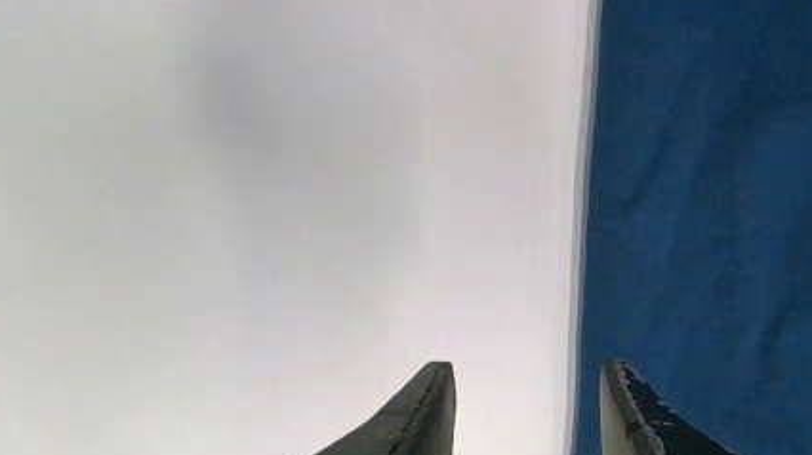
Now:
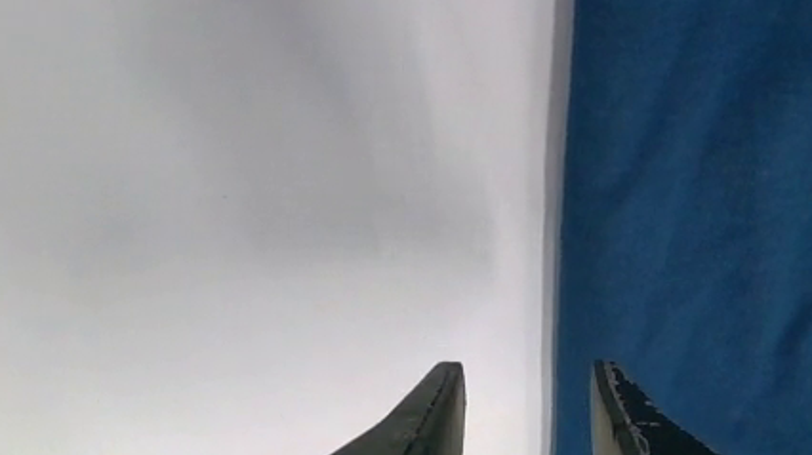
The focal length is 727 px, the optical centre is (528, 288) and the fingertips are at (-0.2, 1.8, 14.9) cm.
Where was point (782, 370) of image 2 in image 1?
[764, 365]
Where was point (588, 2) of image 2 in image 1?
[607, 59]
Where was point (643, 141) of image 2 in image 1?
[649, 165]
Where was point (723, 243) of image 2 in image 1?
[712, 251]
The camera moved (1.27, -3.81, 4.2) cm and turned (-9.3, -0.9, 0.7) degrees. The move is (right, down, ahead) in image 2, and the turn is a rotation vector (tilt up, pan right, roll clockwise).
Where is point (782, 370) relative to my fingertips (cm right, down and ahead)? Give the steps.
In image 1: (764, 365)
Lens distortion: small
Without the rotation = (764, 365) rotated by (9.3, 0.9, -0.7) degrees = (776, 244)
Shift in y = 244 - 370 = -126 px
Pixels from centre = 244 - 288 = -44 px
Depth = (focal length · move down - pixels from centre · move ahead) / shift = (727 · (-3.81) - (-44) · 4.2) / (-126) = (-2769.87 - (-184.8)) / (-126) = -2585.07 / (-126) = 20.5 cm
Right of the camera = (x - centre x) · depth / focal length = (782 - 528) · 20.5 / 727 = 7.2 cm
Down from the camera = (y - centre y) · depth / focal length = (370 - 288) · 20.5 / 727 = 2.3 cm
Offset = (right, down, depth) - fingertips = (7.2, 2.3, 20.5) - (-0.2, 1.8, 14.9) = (7.4, 0.5, 5.6) cm
Between the fingers? no
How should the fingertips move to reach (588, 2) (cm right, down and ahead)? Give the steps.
In image 1: (607, 59)
Lens distortion: small
Without the rotation = (607, 59) rotated by (9.3, 0.9, -0.7) degrees = (621, -81)
Shift in y = -81 - 2 = -83 px
Pixels from centre = -81 - 288 = -369 px
Depth = (focal length · move down - pixels from centre · move ahead) / shift = (727 · (-3.81) - (-369) · 4.2) / (-83) = (-2769.87 - (-1549.8)) / (-83) = -1220.07 / (-83) = 14.7 cm
Right of the camera = (x - centre x) · depth / focal length = (588 - 528) · 14.7 / 727 = 1.2 cm
Down from the camera = (y - centre y) · depth / focal length = (2 - 288) · 14.7 / 727 = -5.8 cm
Offset = (right, down, depth) - fingertips = (1.2, -5.8, 14.7) - (-0.2, 1.8, 14.9) = (1.4, -7.6, -0.2) cm
Between the fingers? no
